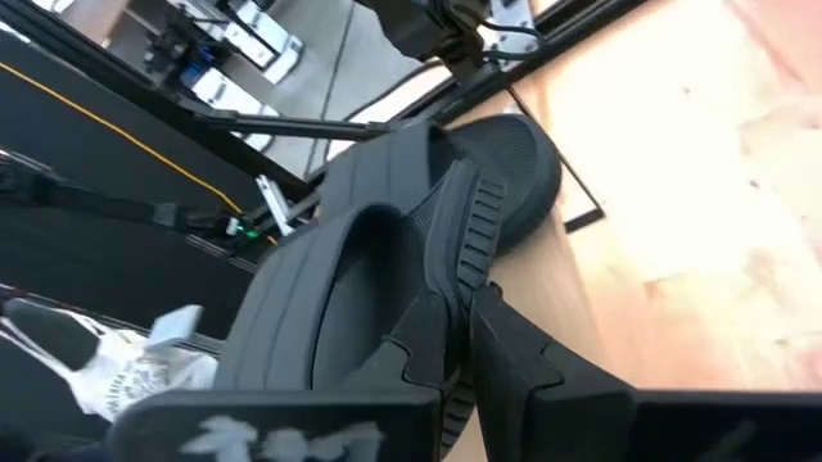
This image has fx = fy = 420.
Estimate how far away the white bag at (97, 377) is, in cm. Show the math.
True span ≈ 23.4 cm
Endpoints: (86, 413), (113, 329)
Apparent span = √((113 − 86)² + (413 − 329)²) = 88 px
Distance = focal length × true span / apparent span = 420 × 23.4 / 88 = 111.7 cm
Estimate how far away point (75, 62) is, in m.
0.518
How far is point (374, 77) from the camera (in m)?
3.173
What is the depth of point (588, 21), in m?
0.461
